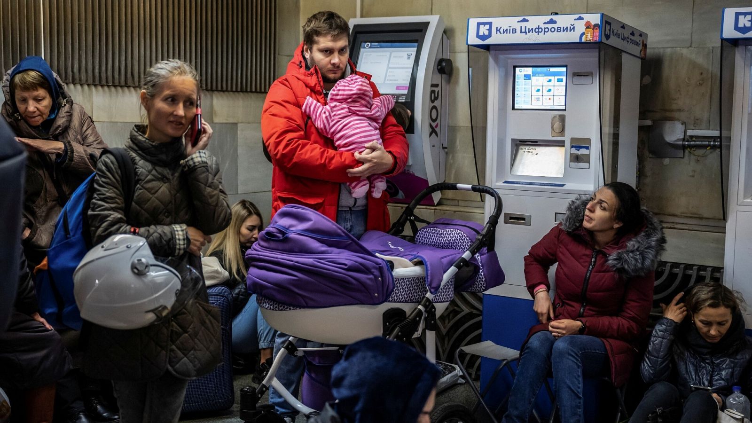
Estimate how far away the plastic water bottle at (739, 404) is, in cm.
314.8
